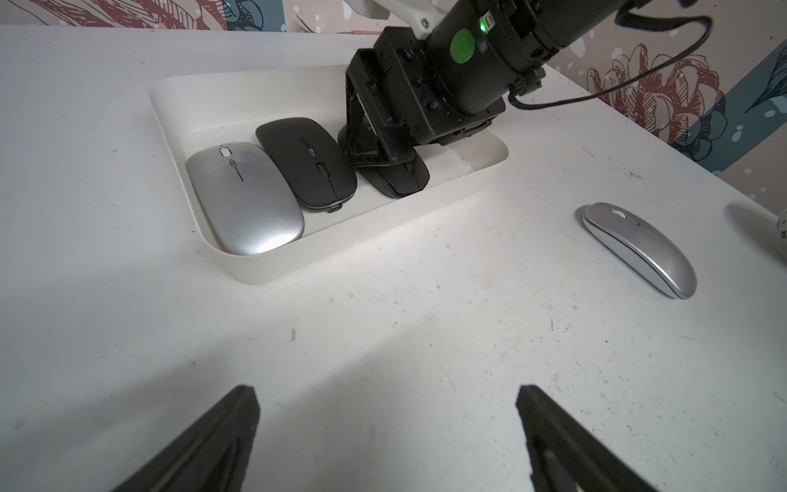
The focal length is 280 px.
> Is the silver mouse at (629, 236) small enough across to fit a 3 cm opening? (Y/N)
N
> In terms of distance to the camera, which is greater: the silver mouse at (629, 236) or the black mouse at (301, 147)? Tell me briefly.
I'd go with the silver mouse.
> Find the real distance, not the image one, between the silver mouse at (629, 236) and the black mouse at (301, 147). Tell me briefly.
roughly 31.8 cm
